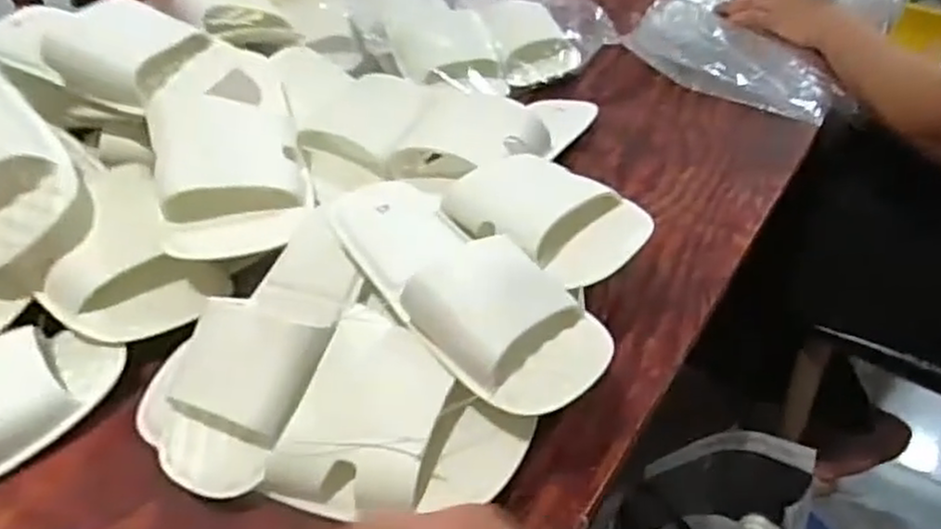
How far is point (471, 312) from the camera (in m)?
0.456
